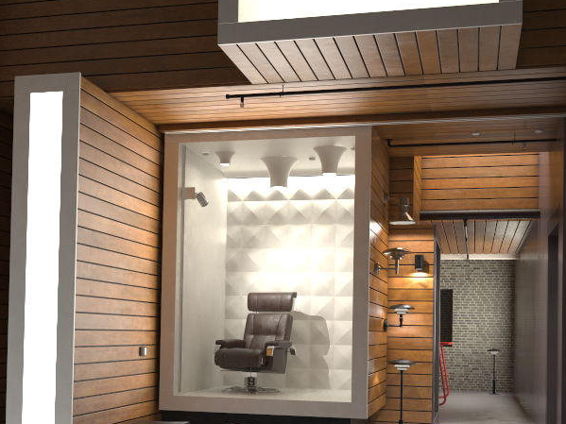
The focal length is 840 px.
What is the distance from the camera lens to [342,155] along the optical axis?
28.6ft

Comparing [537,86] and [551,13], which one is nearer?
[551,13]

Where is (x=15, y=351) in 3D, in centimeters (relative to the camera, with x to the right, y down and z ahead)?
(-209, 109, 641)

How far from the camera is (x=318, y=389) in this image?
913 cm

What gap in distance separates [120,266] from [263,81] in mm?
2008

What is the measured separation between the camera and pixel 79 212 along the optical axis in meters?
6.51

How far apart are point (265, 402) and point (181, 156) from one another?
2.55m

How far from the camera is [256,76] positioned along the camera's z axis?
6.62m

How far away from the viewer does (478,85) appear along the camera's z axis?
267 inches

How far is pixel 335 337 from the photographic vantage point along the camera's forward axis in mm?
9306

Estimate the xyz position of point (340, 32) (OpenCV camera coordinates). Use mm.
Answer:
(378, -1176, 5723)

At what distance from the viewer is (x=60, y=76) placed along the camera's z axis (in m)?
6.65

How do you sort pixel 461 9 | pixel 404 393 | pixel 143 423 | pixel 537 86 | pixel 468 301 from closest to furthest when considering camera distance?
pixel 461 9, pixel 143 423, pixel 537 86, pixel 404 393, pixel 468 301

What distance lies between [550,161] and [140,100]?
432 centimetres

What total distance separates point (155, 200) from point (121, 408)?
2.06 meters

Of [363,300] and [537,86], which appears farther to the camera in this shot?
[363,300]

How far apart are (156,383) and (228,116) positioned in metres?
2.63

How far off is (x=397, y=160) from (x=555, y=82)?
2958mm

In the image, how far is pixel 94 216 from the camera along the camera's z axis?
6.76m

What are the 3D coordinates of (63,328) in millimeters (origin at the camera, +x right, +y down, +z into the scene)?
(-1689, 890, 6348)

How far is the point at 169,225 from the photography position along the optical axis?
8144 mm

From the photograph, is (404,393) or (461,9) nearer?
(461,9)

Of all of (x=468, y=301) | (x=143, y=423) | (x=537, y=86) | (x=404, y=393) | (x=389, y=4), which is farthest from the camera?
(x=468, y=301)
